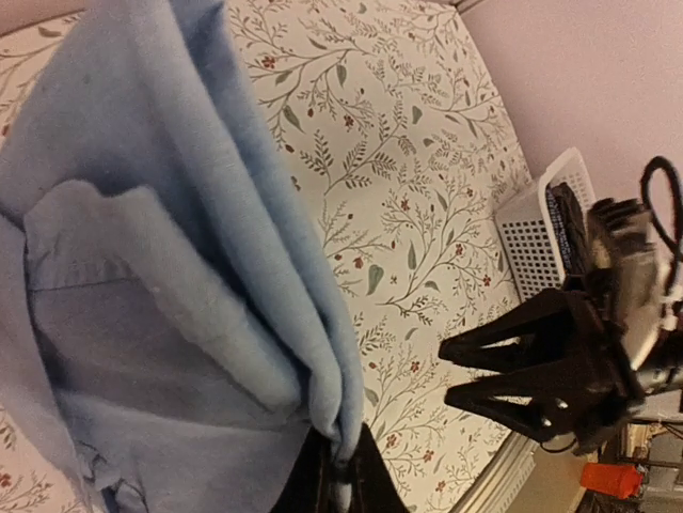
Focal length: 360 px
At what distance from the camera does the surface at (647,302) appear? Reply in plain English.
Approximately 12.6 centimetres.
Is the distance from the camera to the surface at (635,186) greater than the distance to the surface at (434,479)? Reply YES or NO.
YES.
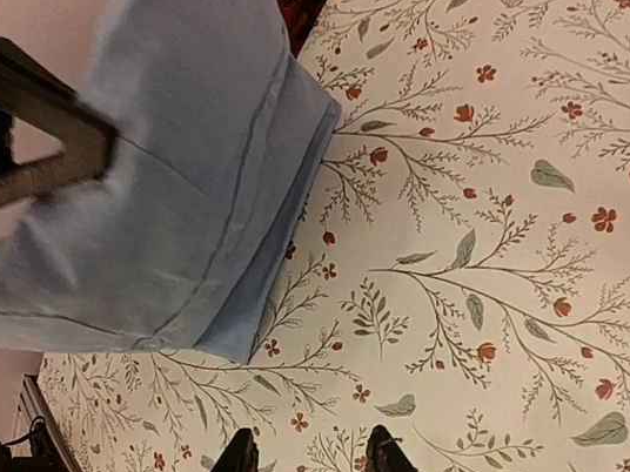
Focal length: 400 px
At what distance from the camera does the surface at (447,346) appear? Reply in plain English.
Approximately 23.5 centimetres.
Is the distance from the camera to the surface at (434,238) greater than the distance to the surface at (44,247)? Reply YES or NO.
YES.
